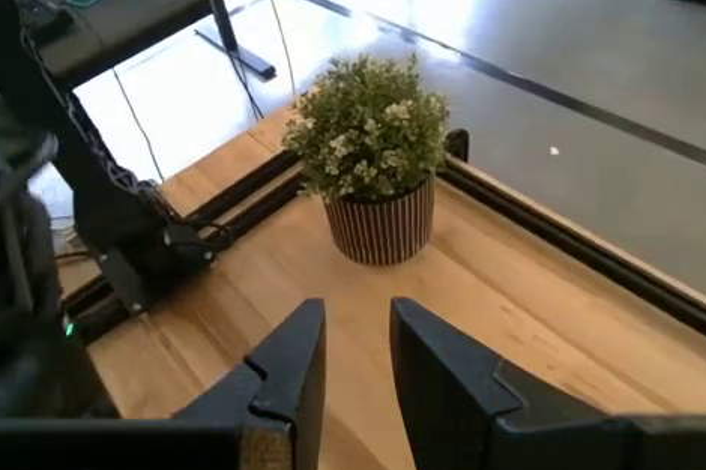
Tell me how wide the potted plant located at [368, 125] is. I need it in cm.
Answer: 15.3 cm
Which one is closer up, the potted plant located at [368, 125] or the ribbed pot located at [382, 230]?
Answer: the potted plant
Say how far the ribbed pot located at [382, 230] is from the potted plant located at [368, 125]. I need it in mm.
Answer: 137 mm
